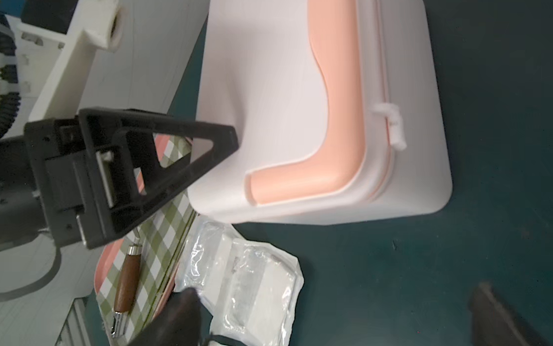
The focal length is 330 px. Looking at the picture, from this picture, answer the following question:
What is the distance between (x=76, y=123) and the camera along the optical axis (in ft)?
0.671

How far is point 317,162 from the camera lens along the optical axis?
0.572ft

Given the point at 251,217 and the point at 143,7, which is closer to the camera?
the point at 251,217

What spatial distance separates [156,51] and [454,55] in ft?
1.770

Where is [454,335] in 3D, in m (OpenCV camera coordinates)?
(0.136, 0.114, 0.253)

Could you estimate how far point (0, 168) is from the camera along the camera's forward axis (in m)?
0.211

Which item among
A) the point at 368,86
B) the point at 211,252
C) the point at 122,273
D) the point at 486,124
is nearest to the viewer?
the point at 368,86

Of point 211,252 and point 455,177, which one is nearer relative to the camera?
point 455,177

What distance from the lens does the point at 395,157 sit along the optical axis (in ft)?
0.587

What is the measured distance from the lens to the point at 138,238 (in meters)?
0.581

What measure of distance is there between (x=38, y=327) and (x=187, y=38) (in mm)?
569

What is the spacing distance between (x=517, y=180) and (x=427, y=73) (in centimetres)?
10.9

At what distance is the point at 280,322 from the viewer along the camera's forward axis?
37.2 centimetres

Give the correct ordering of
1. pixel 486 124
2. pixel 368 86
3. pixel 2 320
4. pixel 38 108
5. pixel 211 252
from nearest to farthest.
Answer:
pixel 368 86 → pixel 38 108 → pixel 486 124 → pixel 211 252 → pixel 2 320

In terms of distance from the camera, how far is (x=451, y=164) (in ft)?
0.888

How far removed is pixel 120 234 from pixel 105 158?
3.7 cm

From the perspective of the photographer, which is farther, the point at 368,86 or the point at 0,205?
the point at 0,205

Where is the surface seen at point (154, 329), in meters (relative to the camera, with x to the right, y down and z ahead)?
(-0.029, 0.035, 0.094)

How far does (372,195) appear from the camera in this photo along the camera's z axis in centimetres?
17.5

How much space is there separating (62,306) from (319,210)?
71.0cm

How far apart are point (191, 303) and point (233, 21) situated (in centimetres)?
21.3

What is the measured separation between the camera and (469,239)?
25.3cm

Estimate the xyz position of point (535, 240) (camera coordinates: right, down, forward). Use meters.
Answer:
(0.186, 0.045, 0.221)
